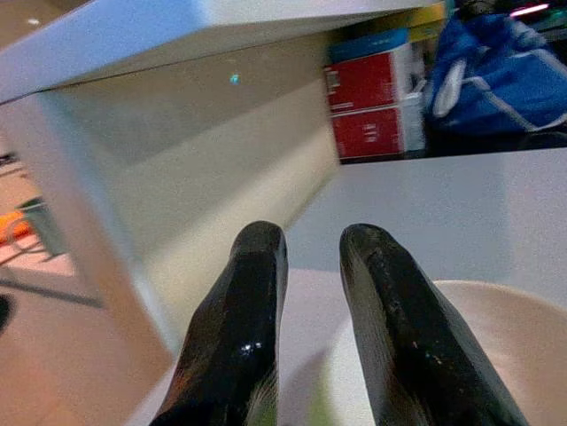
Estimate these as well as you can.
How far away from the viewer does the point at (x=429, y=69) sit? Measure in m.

0.726 m from the camera.

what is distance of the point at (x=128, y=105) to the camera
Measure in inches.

It's 13.8 in away.

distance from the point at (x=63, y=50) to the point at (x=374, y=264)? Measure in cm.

roughly 28.3 cm

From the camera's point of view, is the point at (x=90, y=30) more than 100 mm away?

yes

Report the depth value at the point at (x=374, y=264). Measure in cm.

Approximately 7.4 cm.

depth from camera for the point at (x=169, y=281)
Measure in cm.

Looks like 38.9 cm.

